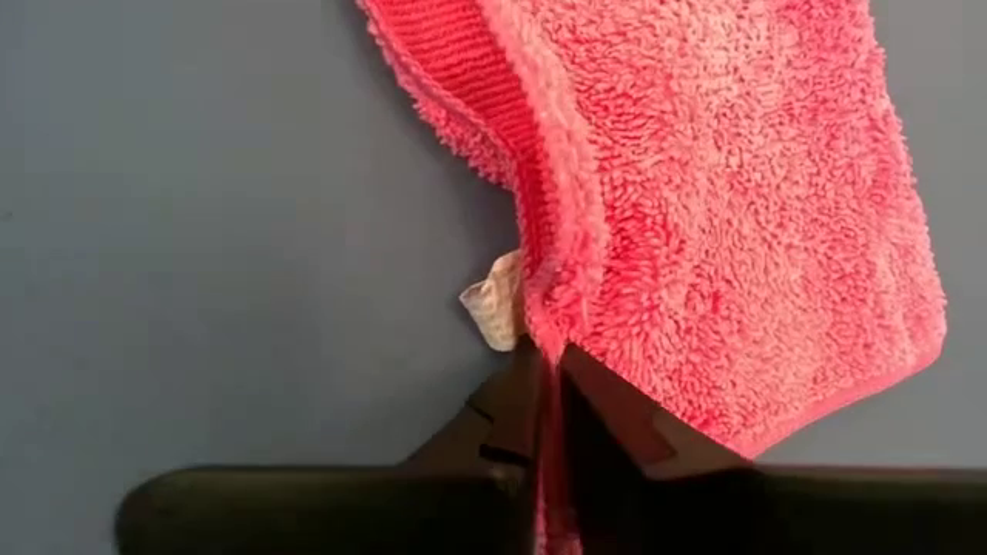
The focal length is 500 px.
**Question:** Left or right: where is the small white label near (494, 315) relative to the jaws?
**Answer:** left

